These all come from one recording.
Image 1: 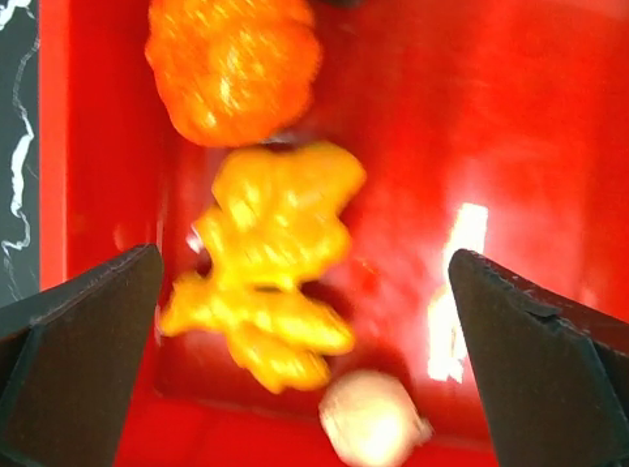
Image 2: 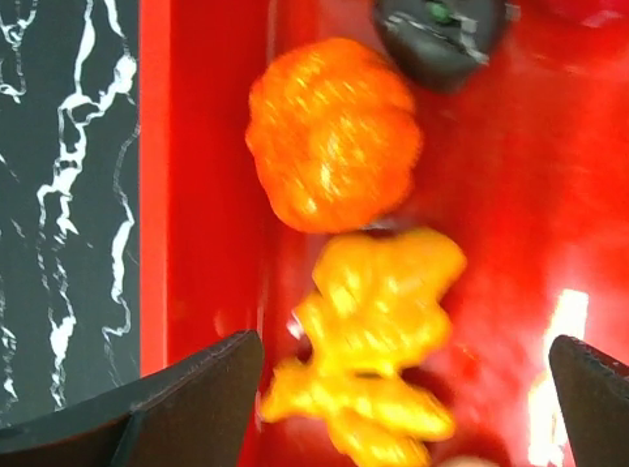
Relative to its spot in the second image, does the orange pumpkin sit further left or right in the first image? left
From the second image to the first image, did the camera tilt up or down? down
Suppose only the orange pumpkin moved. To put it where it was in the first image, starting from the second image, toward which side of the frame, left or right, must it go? left
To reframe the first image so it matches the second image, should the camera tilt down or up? up
